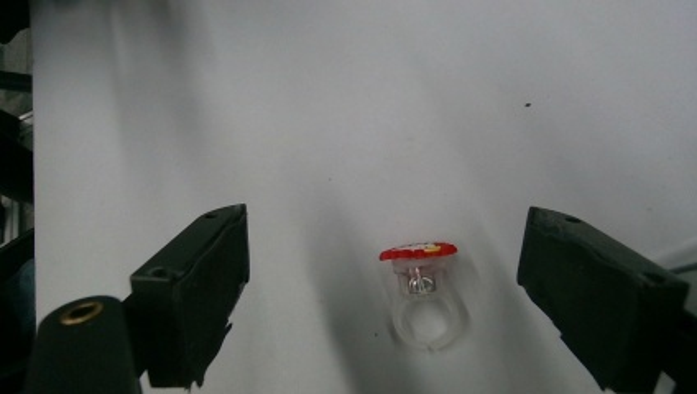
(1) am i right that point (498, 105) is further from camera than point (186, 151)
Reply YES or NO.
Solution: NO.
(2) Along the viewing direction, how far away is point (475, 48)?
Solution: 0.149 m.
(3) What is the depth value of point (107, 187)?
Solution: 0.167 m.
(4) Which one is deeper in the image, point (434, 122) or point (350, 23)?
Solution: Point (350, 23).
